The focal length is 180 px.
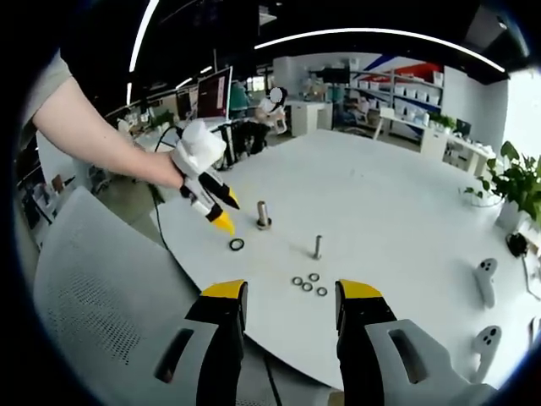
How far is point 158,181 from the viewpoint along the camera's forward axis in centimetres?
23.5

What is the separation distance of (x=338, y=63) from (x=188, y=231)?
6203mm

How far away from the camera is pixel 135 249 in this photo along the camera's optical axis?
10.18 inches

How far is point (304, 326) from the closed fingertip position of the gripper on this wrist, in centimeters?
16.1

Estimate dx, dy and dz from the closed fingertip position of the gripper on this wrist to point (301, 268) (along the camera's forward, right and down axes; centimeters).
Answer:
(18.5, 2.0, 6.3)

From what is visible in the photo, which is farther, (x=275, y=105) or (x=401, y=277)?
(x=275, y=105)

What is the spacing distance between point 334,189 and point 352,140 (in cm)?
62.0

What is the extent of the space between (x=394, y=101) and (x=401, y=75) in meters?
0.922

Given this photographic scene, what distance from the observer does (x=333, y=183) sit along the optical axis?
0.560m

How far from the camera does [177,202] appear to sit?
1.701ft

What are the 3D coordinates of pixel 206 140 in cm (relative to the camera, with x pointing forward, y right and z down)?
(23.0, -11.2, -9.1)

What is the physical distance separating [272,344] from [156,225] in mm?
446

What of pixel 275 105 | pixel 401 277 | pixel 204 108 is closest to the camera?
pixel 401 277

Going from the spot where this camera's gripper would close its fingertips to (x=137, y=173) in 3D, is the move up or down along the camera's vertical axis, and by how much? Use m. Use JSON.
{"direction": "up", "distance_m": 0.103}

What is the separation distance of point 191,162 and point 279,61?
248.83 inches

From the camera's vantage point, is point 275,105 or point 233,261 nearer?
point 233,261

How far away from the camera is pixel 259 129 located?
8.534 ft

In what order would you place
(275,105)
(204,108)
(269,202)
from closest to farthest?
(269,202)
(204,108)
(275,105)

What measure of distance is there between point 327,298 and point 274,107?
279.1 cm

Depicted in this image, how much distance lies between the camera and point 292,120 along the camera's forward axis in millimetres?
3619

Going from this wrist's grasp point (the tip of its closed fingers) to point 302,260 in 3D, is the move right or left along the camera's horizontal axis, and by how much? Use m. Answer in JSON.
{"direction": "right", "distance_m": 0.023}

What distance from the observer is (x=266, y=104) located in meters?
2.543

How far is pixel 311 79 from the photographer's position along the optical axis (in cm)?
472.9

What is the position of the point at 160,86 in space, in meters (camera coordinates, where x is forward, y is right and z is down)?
(3.708, -3.924, -3.706)

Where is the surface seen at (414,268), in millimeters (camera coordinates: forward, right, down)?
(275, 265, 132)

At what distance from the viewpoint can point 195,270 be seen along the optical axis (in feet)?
1.024

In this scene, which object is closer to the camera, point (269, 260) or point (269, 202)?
point (269, 260)
